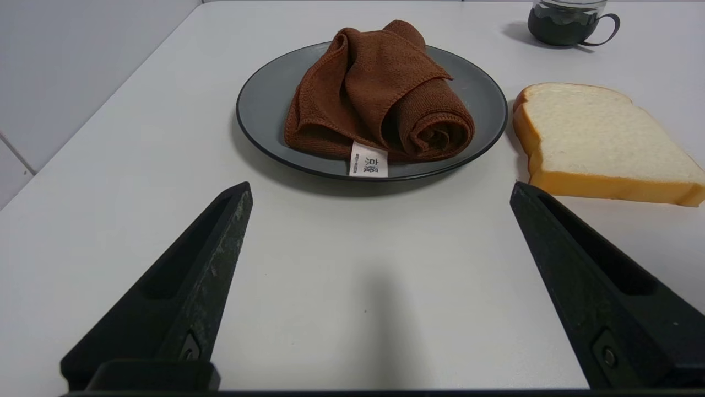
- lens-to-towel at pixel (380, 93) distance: 26.2 cm.
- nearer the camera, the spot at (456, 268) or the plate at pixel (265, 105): The spot at (456, 268).
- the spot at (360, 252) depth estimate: 22.1 cm.
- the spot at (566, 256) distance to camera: 8.9 cm.
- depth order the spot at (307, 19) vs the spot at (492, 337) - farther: The spot at (307, 19).
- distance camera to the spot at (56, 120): 29.0 cm.
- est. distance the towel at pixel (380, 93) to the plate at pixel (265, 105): 10.6 cm.
